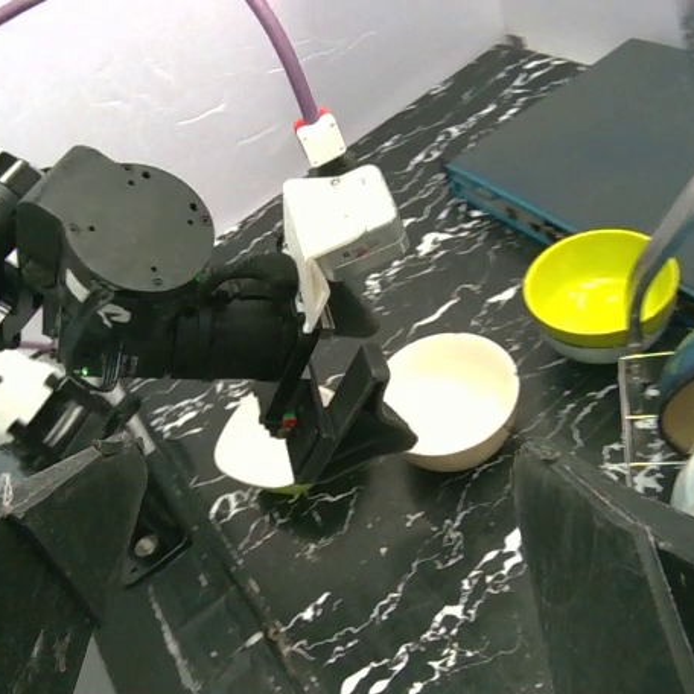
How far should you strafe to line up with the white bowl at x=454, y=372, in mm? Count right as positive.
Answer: 90
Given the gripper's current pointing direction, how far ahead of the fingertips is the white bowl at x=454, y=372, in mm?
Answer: 266
